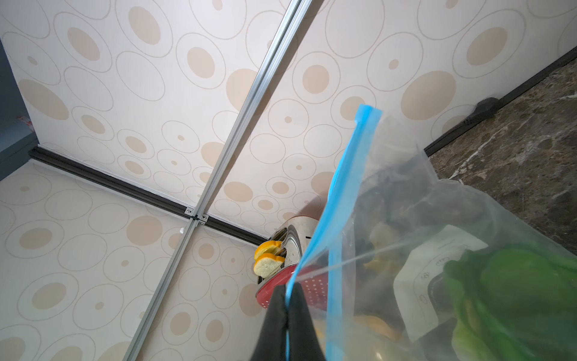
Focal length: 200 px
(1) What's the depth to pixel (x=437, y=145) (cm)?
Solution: 48.9cm
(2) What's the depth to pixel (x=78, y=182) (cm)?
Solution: 68.2cm
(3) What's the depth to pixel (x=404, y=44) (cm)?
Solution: 38.6cm
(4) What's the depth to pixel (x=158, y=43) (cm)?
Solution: 41.7cm
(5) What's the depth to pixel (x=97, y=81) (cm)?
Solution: 48.4cm
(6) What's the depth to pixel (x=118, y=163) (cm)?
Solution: 67.5cm
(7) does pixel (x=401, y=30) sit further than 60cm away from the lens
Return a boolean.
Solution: false
